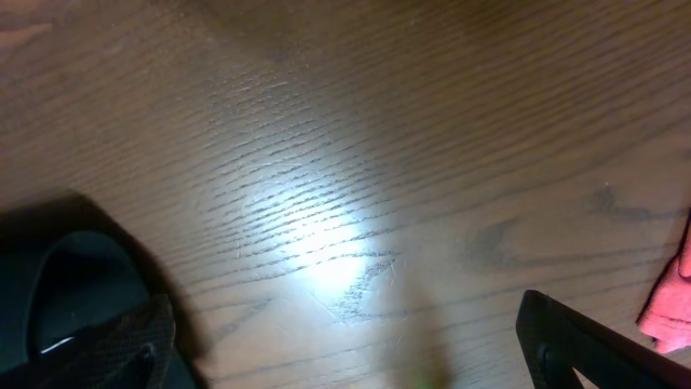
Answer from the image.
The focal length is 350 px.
**Next, the distance between point (450, 153) and point (498, 287). (Unit: mm) Roughly is fine. Write numbers in words.**
One hundred three millimetres

**which is deeper point (498, 287) or point (429, 161)**
Point (498, 287)

**Which is the far one, point (450, 153) or point (181, 362)?**
Point (181, 362)

**Camera-wise, point (349, 74) or point (497, 299), which is closer?**
Point (349, 74)

**What is the distance between the camera and point (659, 136)? (Unit: mm) Roughly is fine. Write numbers in words.**
One hundred ninety-two millimetres

